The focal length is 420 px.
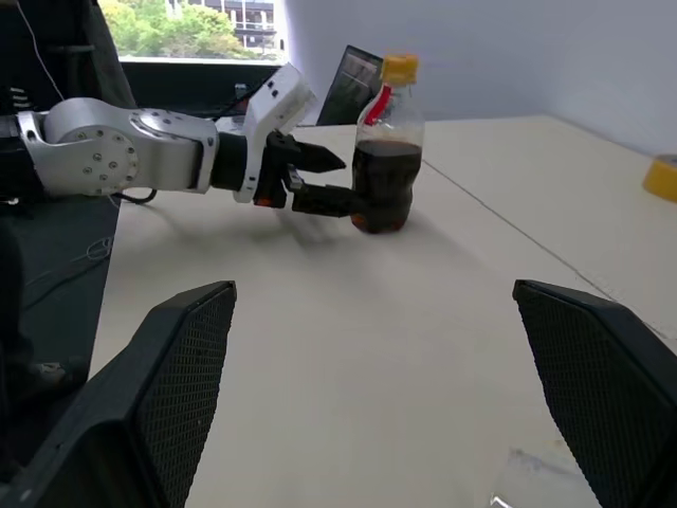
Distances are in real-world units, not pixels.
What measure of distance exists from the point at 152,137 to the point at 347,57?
662 millimetres

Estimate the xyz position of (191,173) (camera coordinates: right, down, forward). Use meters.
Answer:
(-0.110, -0.064, 0.324)

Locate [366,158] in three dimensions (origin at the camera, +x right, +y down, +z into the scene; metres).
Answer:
(0.029, -0.081, 0.351)

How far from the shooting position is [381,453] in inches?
8.27

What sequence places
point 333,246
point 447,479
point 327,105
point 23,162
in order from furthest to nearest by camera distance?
1. point 327,105
2. point 333,246
3. point 23,162
4. point 447,479

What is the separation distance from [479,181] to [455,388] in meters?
0.319

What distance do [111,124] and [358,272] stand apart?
20.9 cm

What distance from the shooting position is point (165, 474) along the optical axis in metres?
0.063

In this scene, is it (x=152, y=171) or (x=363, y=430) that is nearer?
(x=363, y=430)

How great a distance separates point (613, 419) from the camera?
6.8 centimetres

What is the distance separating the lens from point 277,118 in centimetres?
31.7

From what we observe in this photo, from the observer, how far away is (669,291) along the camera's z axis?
0.332 meters

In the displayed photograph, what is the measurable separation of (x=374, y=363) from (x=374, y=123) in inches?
7.73

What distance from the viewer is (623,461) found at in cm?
6.6

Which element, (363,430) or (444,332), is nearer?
(363,430)

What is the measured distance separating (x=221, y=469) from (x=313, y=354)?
8.7 cm

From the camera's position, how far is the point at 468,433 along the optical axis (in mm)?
220

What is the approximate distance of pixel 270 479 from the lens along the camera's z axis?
197 mm

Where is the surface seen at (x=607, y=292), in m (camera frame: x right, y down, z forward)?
(0.220, 0.030, 0.328)

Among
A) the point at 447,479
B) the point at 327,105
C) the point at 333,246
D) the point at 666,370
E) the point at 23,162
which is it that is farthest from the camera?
the point at 327,105

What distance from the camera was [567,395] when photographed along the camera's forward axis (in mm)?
80

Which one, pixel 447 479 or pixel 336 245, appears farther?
pixel 336 245

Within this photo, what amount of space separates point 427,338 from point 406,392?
49 millimetres
